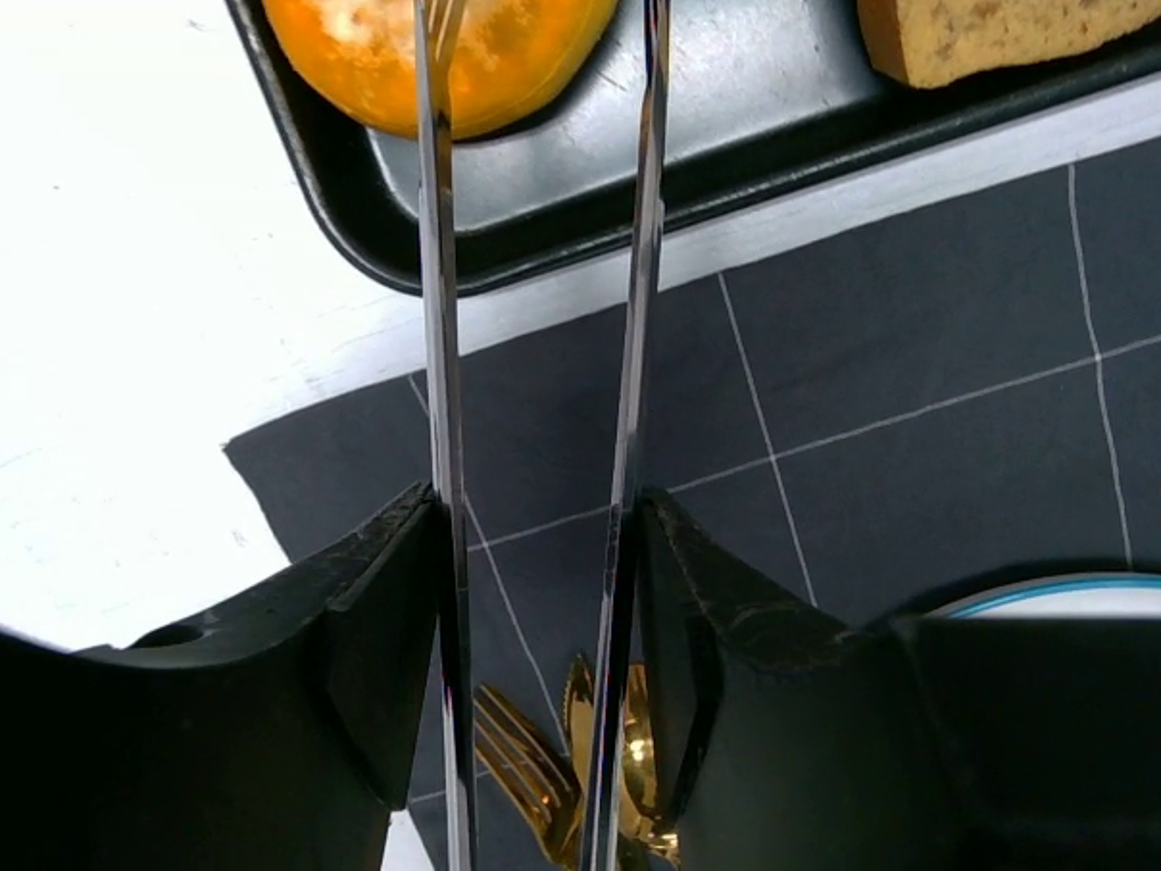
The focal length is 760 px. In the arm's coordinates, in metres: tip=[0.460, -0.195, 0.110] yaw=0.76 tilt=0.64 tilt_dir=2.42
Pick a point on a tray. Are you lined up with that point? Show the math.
Tray: at (735, 122)
Going straight down, the gripper lands at: (572, 401)
Gap right in the image ≈ 0.046 m
Gap up in the image ≈ 0.082 m
Image right, in the arm's axes = (cos(yaw), sin(yaw)) = (cos(0.76), sin(0.76)) = (0.725, 0.689)
Image up, in the arm's axes = (-sin(yaw), cos(yaw)) = (-0.689, 0.725)
Move = gap right × image right + gap up × image up = 0.046 × (0.725, 0.689) + 0.082 × (-0.689, 0.725) = (-0.023, 0.091) m
Target = tip + move = (0.460, -0.195) + (-0.023, 0.091) = (0.437, -0.104) m
Distance to move = √((-0.023)² + 0.091²) = 0.094 m
Lined up (within 0.02 m)? 0.094 ≥ 0.02, so no
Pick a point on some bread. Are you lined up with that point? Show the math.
Bread: at (350, 25)
Going straight down, the gripper lands at: (572, 401)
Gap right in the image ≈ -0.049 m
Gap up in the image ≈ 0.101 m
Image right, in the arm's axes = (cos(yaw), sin(yaw)) = (cos(0.76), sin(0.76)) = (0.725, 0.689)
Image up, in the arm's axes = (-sin(yaw), cos(yaw)) = (-0.689, 0.725)
Move = gap right × image right + gap up × image up = -0.049 × (0.725, 0.689) + 0.101 × (-0.689, 0.725) = (-0.105, 0.039) m
Target = tip + move = (0.460, -0.195) + (-0.105, 0.039) = (0.355, -0.156) m
Distance to move = √((-0.105)² + 0.039²) = 0.112 m
Lined up (within 0.02 m)? 0.112 ≥ 0.02, so no
